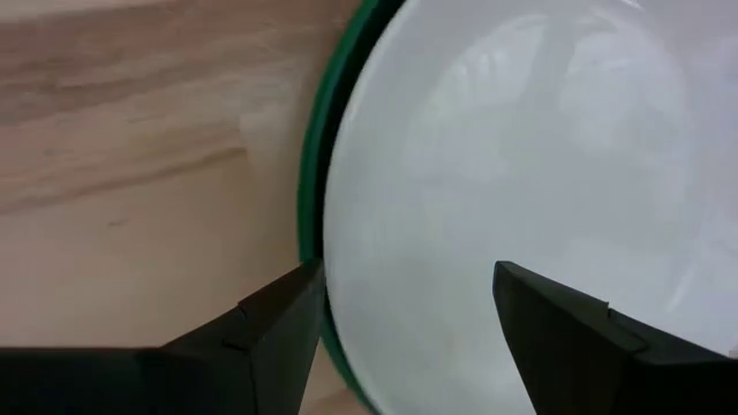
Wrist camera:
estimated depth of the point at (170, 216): 14 cm.
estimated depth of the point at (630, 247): 19 cm.
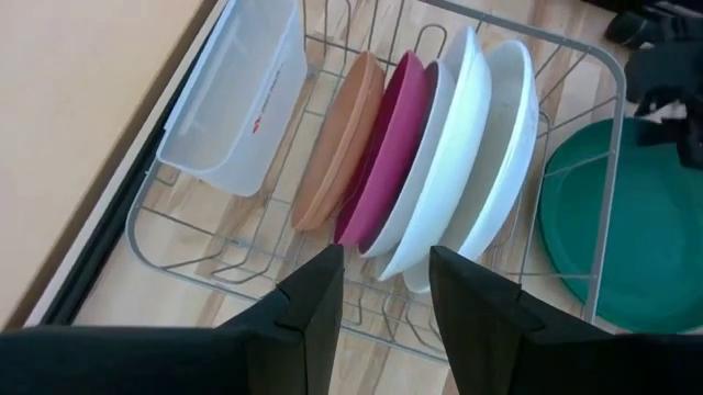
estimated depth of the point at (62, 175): 43 cm.
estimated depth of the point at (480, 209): 23 cm.
